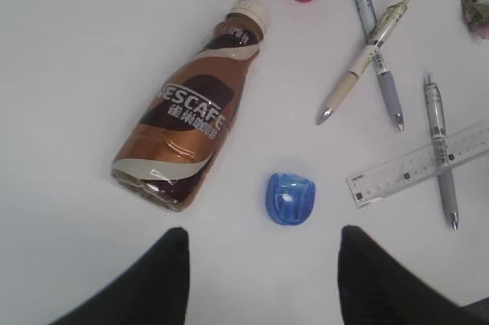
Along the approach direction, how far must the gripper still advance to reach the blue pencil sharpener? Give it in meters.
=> 0.170
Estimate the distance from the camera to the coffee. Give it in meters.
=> 0.251
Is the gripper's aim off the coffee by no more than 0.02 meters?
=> No
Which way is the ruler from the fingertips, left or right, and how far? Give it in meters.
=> right: 0.129
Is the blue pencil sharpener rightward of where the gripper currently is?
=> Yes
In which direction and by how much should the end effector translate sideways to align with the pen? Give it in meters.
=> right: 0.165
